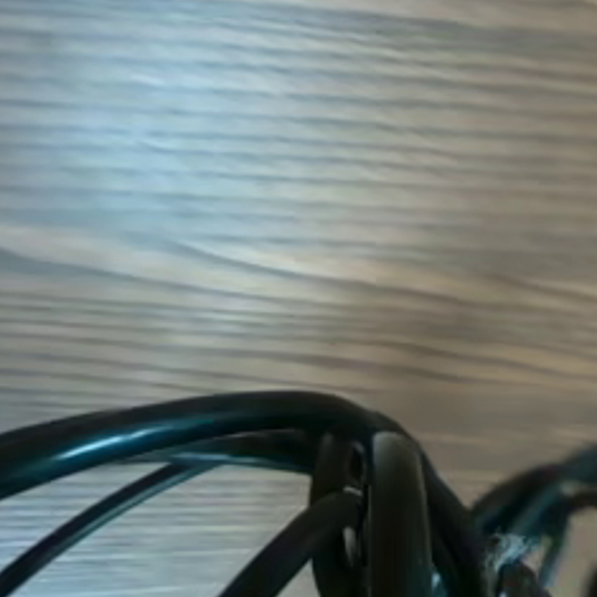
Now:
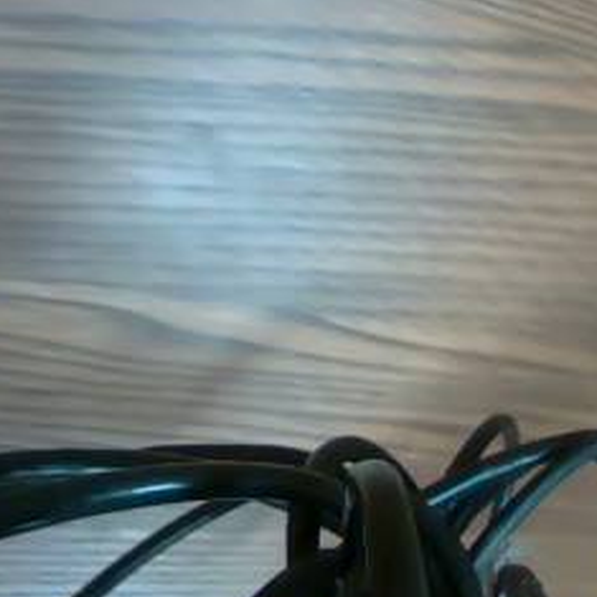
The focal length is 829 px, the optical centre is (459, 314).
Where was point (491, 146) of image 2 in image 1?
[368, 62]
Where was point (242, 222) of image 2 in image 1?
[92, 141]
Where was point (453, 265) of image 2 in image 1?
[330, 189]
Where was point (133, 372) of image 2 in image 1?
out of view
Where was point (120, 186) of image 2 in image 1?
out of view
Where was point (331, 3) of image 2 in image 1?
out of view
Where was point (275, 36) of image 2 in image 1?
out of view
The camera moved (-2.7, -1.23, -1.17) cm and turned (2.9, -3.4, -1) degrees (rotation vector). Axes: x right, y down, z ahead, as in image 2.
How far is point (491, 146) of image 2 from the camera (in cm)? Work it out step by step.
In image 1: (368, 62)
Lens distortion: small
With the camera's turn undone = (368, 62) rotated by (-2.9, 3.4, 1) degrees = (422, 107)
Parallax in x = 422 - 491 = -69 px
Pixels from centre = 422 - 459 = -37 px
Depth = (focal length * move right - pixels from centre * move ahead) / parallax = (829 * (-2.7) - (-37) * (-1.17)) / (-69) = (-2238.3 - 43.29) / (-69) = -2281.59 / (-69) = 33.1 cm
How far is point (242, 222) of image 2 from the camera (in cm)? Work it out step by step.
In image 1: (92, 141)
Lens distortion: small
With the camera's turn undone = (92, 141) rotated by (-2.9, 3.4, 1) degrees = (155, 182)
Parallax in x = 155 - 242 = -87 px
Pixels from centre = 155 - 459 = -304 px
Depth = (focal length * move right - pixels from centre * move ahead) / parallax = (829 * (-2.7) - (-304) * (-1.17)) / (-87) = (-2238.3 - 355.68) / (-87) = -2593.98 / (-87) = 29.8 cm
